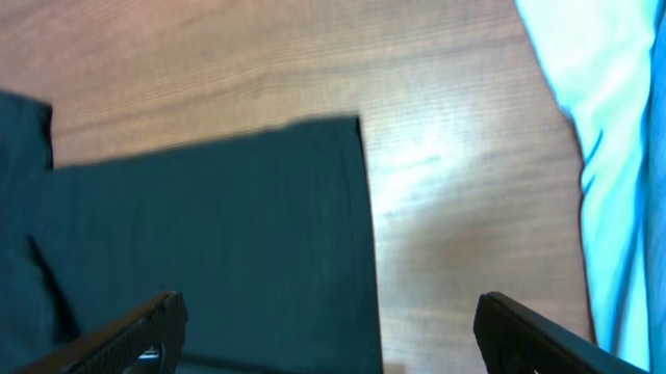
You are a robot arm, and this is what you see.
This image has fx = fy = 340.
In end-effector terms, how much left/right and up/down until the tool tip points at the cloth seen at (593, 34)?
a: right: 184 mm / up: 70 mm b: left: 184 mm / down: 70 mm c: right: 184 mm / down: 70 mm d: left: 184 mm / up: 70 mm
a: right: 184 mm / up: 70 mm
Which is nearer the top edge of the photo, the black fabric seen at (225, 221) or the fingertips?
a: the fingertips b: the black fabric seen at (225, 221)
b: the black fabric seen at (225, 221)
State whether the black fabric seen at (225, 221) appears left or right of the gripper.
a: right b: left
b: left
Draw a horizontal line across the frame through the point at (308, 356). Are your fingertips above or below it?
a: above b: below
a: above
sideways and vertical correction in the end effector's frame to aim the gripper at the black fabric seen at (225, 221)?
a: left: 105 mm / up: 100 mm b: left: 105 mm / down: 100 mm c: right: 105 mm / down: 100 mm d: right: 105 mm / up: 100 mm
b: left: 105 mm / down: 100 mm
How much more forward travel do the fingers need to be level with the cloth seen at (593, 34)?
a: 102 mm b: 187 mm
b: 187 mm
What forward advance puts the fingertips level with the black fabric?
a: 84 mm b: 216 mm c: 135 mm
b: 216 mm
